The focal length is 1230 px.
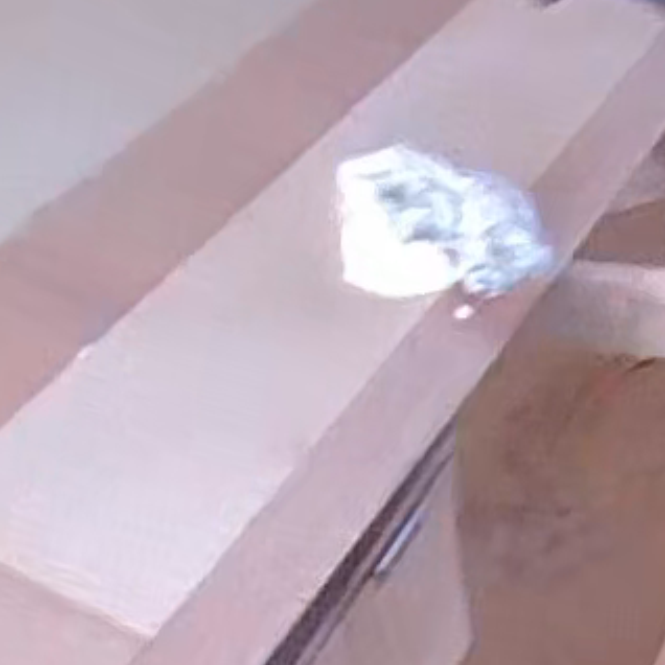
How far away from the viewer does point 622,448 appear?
68.48 inches

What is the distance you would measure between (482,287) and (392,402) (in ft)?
0.340

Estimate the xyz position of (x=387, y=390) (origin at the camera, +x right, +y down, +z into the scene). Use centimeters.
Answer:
(3.1, 3.2, 67.5)

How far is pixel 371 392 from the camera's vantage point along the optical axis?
0.672 m

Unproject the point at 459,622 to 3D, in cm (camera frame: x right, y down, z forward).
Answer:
(9.1, 20.8, 87.1)

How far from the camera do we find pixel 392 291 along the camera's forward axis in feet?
2.530

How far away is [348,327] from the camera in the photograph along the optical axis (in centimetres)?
77.5

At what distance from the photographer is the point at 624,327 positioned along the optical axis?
778 mm

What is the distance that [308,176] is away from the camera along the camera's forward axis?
830mm

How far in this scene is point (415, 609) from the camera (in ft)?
2.692

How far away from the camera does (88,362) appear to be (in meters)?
0.753

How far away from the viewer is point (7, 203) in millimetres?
1657

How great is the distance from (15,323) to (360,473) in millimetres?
271

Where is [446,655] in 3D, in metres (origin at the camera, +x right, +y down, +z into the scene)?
(0.082, 0.230, 0.864)
